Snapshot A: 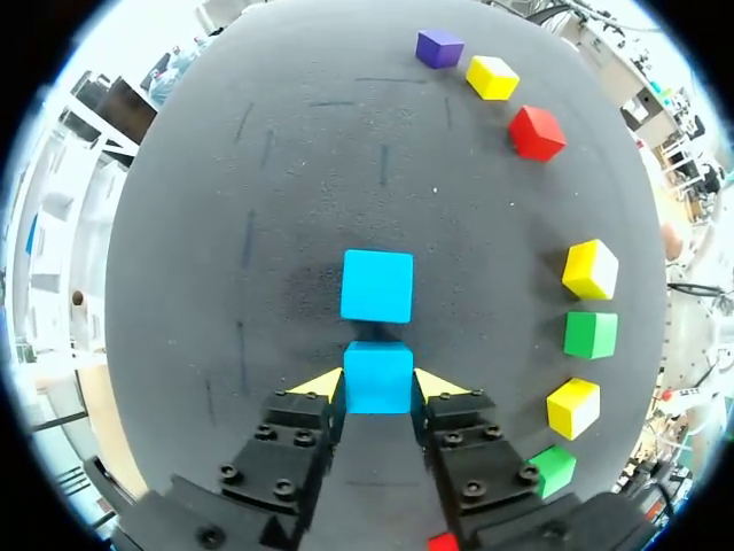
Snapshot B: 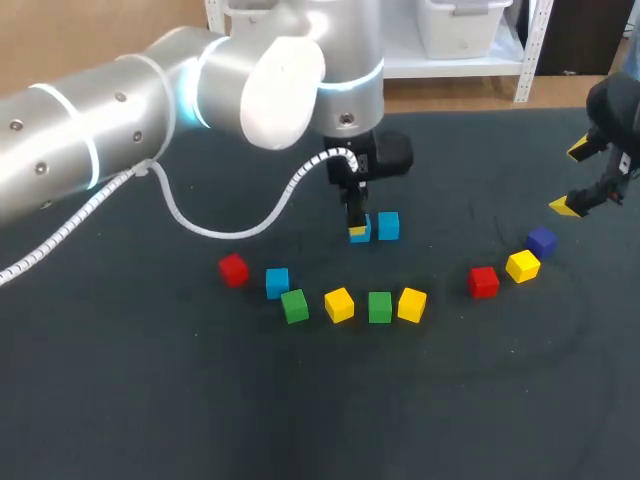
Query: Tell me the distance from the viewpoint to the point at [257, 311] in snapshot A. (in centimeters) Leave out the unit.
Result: 13
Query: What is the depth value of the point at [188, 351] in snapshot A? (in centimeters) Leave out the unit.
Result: 13
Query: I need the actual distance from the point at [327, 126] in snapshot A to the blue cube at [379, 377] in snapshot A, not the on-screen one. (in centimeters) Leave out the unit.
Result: 16
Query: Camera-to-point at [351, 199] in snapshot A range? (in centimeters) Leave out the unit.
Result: 14
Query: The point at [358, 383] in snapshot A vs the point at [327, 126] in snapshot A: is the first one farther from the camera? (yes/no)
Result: No.
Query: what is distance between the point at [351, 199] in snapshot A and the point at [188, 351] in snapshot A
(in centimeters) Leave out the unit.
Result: 16
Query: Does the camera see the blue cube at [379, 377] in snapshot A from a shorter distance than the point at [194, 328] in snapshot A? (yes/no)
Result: Yes.
